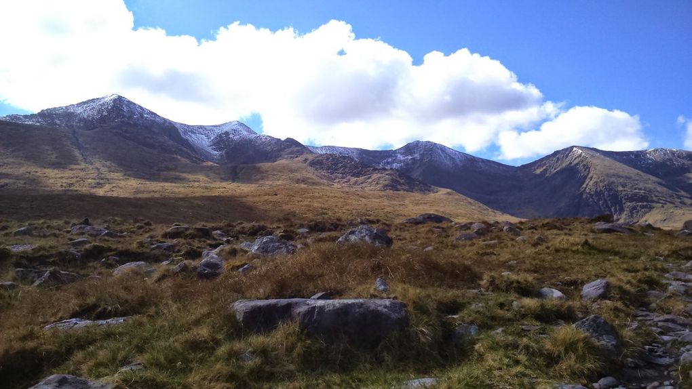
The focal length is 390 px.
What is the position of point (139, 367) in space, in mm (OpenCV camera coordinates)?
(-3244, 2722, 6117)

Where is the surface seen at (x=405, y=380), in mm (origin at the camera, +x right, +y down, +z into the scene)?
(889, 2788, 5832)

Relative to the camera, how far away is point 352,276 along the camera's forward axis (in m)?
9.82

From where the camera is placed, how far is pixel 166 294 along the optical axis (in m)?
9.29

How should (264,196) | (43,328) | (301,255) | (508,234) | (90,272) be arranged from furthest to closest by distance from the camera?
(264,196) > (508,234) > (90,272) > (301,255) > (43,328)

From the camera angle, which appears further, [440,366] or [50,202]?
[50,202]

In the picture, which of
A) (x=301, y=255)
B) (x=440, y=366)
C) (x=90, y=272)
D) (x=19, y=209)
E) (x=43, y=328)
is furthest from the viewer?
(x=19, y=209)

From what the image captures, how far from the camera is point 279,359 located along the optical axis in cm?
637

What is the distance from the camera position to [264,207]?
5731 cm

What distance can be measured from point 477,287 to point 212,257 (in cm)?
937

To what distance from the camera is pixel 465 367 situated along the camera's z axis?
6.06 metres

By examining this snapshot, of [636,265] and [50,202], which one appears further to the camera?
[50,202]

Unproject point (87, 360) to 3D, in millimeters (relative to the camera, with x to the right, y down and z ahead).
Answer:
(-4245, 2728, 6406)

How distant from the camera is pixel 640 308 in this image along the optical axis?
30.1ft

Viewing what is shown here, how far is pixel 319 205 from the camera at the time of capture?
6462 centimetres

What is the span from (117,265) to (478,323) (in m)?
14.7

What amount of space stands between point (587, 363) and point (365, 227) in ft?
43.4

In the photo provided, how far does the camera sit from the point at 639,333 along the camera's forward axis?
23.7ft

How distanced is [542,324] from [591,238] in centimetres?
1409

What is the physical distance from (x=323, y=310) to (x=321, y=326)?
30cm

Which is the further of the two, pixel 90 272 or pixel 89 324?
pixel 90 272

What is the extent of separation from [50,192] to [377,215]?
2174 inches

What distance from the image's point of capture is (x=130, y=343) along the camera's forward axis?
6910 mm
